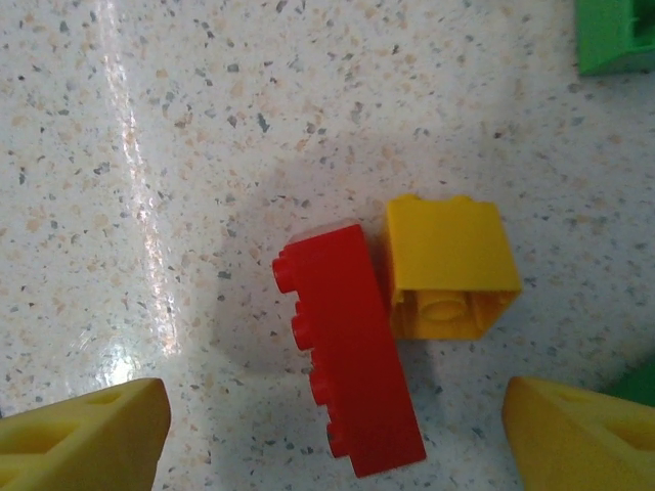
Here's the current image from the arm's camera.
Range to the green brick near (615, 28), in cm? Tell me briefly.
Answer:
Roughly 10 cm from the viewpoint.
What move in the plane normal to the approach direction makes the tool tip face the green brick near (615, 28) head-on, in cm? Use a full sentence.
Answer:
Move the gripper 7 cm to the right and 8 cm up.
How far does the arm still need to advance before the fingertips are even with the square yellow brick near (451, 268), in cm? Tell me briefly.
Answer:
About 2 cm, forward only.
